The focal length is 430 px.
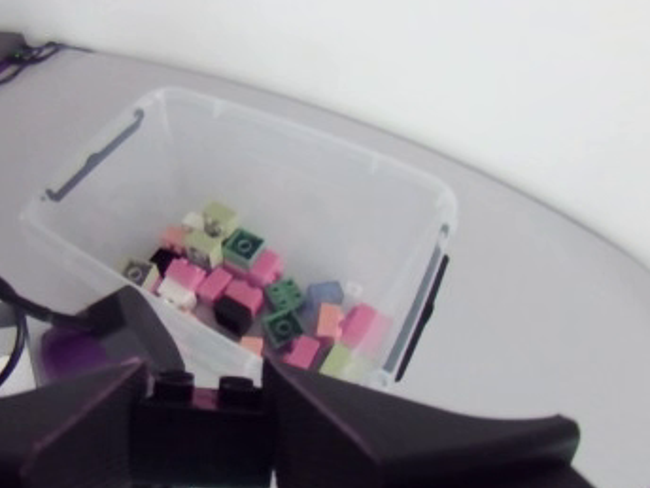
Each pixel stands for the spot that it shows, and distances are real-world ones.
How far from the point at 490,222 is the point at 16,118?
784 mm

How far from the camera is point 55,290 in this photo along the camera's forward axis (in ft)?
1.348

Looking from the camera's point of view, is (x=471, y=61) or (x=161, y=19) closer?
(x=471, y=61)

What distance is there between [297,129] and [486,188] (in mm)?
349

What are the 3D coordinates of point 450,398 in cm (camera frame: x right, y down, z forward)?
(13.1, 14.7, 39.5)

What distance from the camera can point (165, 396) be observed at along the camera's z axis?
0.300ft

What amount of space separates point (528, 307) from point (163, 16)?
27.48 inches

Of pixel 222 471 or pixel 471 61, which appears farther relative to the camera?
pixel 471 61

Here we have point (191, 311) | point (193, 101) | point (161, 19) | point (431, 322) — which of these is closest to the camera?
point (193, 101)

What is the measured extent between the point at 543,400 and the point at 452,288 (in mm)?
165

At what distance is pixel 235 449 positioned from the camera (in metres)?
0.090

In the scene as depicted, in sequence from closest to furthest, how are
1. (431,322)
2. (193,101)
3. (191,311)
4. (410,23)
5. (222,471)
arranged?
(222,471) < (193,101) < (191,311) < (431,322) < (410,23)

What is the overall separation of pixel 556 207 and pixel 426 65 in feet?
0.919

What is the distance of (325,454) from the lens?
6.3cm

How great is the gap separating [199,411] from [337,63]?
0.579 meters

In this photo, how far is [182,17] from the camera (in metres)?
0.615

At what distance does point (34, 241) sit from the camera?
0.841 feet

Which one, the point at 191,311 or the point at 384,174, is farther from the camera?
the point at 191,311

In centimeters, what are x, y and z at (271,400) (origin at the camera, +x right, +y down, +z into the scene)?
(-1.1, 3.6, 9.5)

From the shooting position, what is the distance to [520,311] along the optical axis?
464 mm

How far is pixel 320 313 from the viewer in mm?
397

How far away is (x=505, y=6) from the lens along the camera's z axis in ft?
1.375

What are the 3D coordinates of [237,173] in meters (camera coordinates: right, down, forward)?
(-0.079, -0.066, 0.387)
